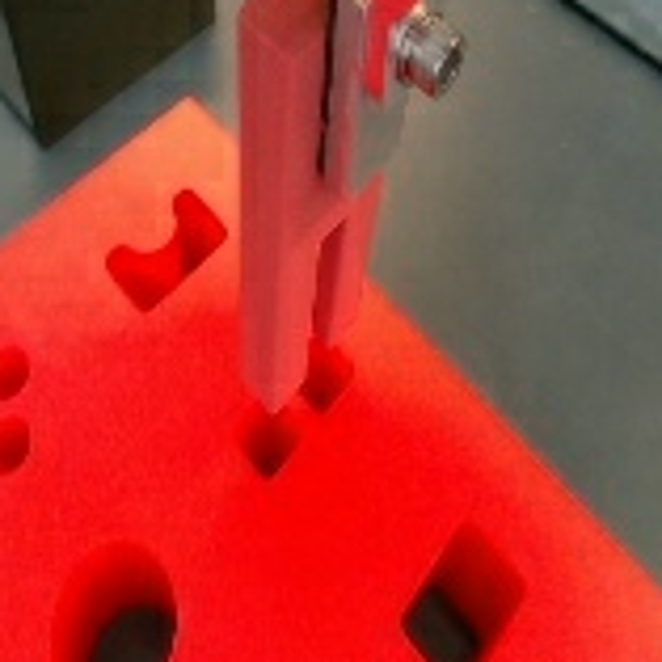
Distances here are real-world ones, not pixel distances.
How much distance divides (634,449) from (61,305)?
0.763ft

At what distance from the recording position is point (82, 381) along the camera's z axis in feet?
0.710

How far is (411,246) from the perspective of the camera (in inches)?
12.53

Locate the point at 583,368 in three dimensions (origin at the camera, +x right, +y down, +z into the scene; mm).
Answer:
(110, 12, 301)

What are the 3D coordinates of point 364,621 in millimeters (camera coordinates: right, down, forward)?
(9, 62, 196)

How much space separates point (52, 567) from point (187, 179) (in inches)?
4.70

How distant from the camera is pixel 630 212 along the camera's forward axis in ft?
1.121

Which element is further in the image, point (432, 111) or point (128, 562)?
point (432, 111)

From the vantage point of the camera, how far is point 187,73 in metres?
0.352

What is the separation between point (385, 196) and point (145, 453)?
0.168 meters

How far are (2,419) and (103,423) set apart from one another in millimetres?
33

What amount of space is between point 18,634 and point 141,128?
0.207 meters

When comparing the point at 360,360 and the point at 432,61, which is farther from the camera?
the point at 360,360

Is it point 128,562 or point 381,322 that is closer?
point 128,562

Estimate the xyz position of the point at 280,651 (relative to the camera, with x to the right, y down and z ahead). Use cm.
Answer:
(-1.4, 6.7, 19.0)

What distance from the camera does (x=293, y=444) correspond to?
22.5 cm

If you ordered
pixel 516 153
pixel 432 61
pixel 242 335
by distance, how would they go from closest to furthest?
pixel 432 61 → pixel 242 335 → pixel 516 153

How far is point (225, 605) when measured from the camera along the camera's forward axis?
193mm

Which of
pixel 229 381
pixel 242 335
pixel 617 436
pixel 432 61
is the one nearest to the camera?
pixel 432 61

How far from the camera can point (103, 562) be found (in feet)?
0.660

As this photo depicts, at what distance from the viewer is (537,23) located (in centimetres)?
39.9

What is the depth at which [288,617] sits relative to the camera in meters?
0.194

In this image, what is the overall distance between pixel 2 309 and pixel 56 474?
0.053 m
